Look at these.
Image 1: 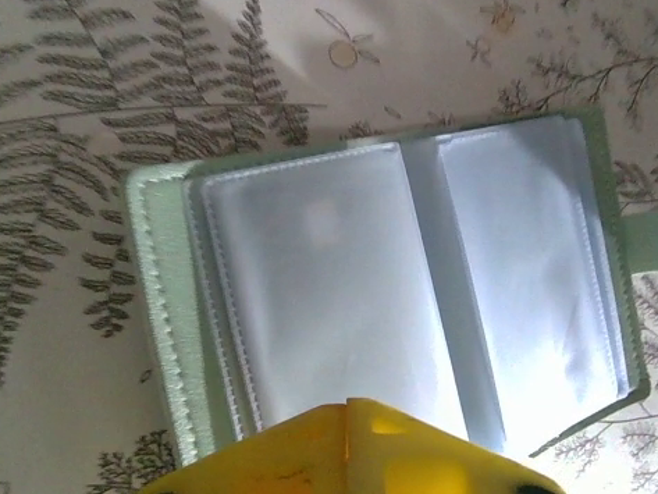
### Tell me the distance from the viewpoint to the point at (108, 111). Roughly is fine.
about 12 cm

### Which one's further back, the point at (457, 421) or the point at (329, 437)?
the point at (457, 421)

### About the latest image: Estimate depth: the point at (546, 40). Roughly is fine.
about 18 cm

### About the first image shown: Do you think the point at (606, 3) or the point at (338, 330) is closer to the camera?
the point at (338, 330)

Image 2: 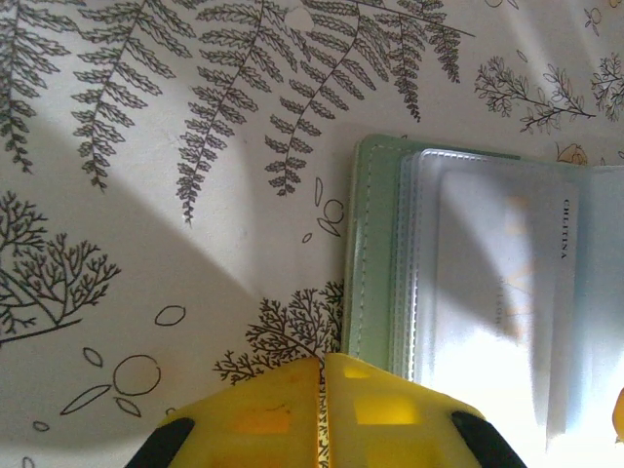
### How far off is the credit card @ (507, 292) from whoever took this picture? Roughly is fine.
about 10 cm

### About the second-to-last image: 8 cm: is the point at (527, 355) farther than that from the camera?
yes

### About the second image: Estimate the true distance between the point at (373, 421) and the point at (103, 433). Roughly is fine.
about 5 cm

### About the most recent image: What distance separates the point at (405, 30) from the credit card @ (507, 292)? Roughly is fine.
about 8 cm

